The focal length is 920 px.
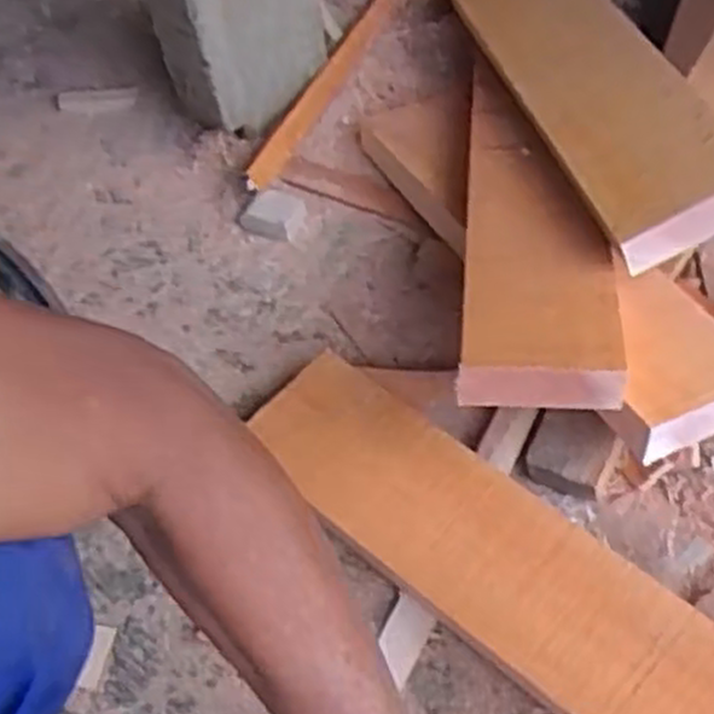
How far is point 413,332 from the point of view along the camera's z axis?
0.816 meters

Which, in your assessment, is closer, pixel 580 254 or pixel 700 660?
pixel 700 660

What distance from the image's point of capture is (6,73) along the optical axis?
1.045 meters

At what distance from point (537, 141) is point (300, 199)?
8.94 inches

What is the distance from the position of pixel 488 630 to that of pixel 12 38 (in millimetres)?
874

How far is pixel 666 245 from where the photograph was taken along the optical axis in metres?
0.653

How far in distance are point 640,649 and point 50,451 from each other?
42.2 centimetres

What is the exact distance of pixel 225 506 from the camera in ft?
1.148

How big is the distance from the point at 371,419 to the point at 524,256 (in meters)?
0.174

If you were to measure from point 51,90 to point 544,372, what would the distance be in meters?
0.679

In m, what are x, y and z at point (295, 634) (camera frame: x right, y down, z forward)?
(-0.025, 0.111, 0.359)

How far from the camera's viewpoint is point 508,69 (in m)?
0.823

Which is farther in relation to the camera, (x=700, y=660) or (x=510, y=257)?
(x=510, y=257)

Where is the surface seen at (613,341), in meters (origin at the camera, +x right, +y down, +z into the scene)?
(0.175, -0.010, 0.623)

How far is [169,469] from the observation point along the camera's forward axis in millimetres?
340

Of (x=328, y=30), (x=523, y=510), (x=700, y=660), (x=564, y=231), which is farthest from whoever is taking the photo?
(x=328, y=30)

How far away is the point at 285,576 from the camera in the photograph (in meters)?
0.358

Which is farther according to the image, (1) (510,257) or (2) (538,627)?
(1) (510,257)

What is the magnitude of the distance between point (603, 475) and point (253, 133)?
485mm

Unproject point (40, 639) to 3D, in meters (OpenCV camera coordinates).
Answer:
(-0.109, 0.098, 0.314)

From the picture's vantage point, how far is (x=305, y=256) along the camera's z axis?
876mm

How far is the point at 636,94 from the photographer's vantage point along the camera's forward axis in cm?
73.7

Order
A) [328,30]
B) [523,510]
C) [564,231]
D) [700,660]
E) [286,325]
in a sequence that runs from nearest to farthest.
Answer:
1. [700,660]
2. [523,510]
3. [564,231]
4. [286,325]
5. [328,30]
